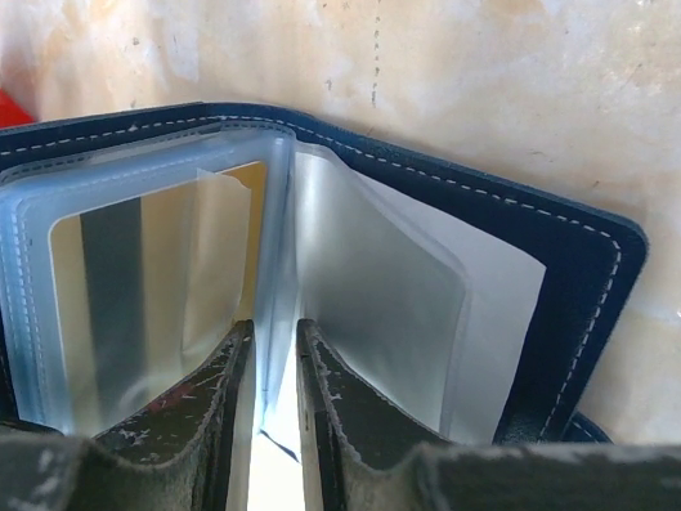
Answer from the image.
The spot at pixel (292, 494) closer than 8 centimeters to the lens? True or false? False.
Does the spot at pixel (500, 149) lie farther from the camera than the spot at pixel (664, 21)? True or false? True.
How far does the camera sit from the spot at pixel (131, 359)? Around 11.7 centimeters.
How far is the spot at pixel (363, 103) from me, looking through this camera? Around 12.1 centimeters.
